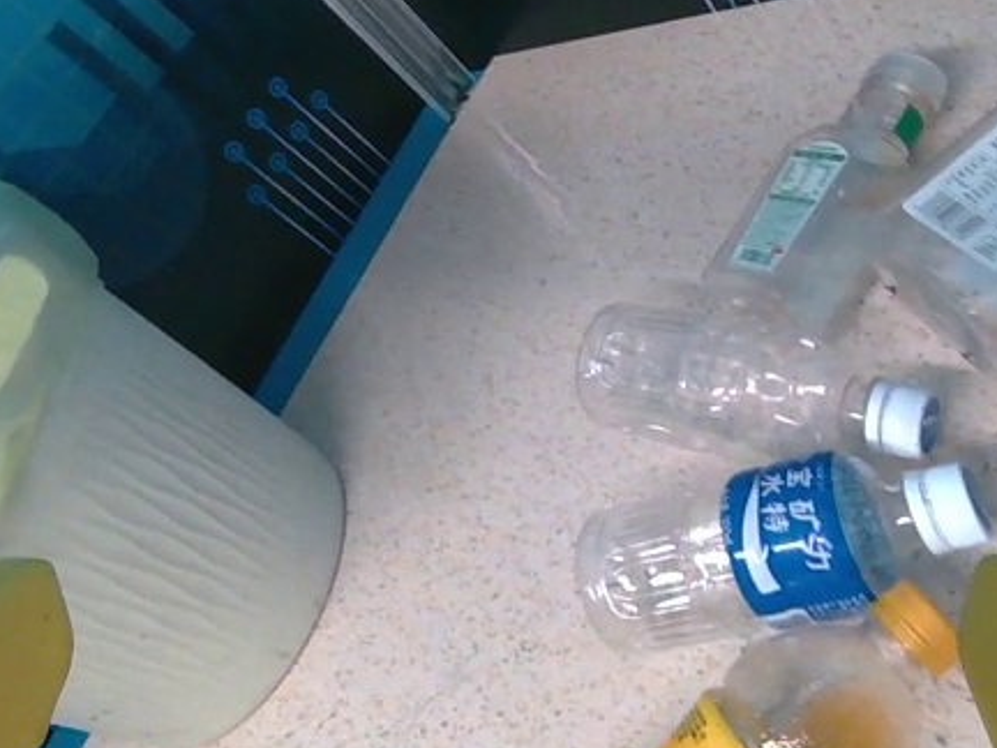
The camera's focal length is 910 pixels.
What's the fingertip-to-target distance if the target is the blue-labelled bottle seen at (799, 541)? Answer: 27.1 cm
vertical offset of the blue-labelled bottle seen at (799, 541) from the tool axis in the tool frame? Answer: down by 16.5 cm
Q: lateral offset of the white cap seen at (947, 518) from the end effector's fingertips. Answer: right by 15.8 cm
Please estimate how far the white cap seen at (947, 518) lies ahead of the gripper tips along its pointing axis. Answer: 18.0 cm
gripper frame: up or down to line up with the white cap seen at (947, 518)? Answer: down
